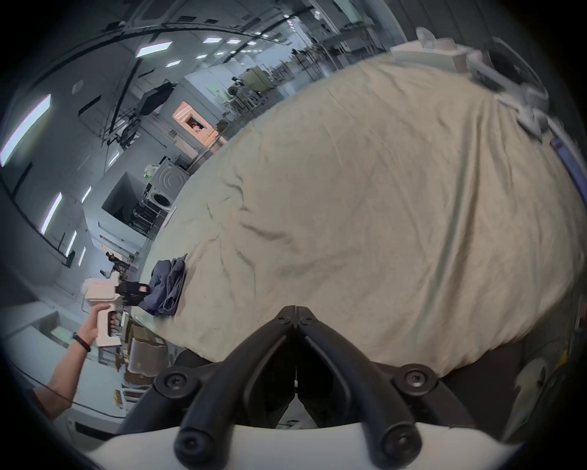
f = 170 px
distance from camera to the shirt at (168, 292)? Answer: The shirt at (168, 292) sits about 330mm away.
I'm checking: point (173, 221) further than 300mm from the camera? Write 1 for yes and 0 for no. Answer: 1
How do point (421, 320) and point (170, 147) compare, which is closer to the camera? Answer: Point (421, 320) is in front.
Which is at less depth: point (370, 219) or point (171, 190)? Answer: Point (370, 219) is closest.
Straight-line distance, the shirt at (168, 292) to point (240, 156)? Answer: Best guess: 515mm.
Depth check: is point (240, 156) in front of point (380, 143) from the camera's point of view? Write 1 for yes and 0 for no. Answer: 0
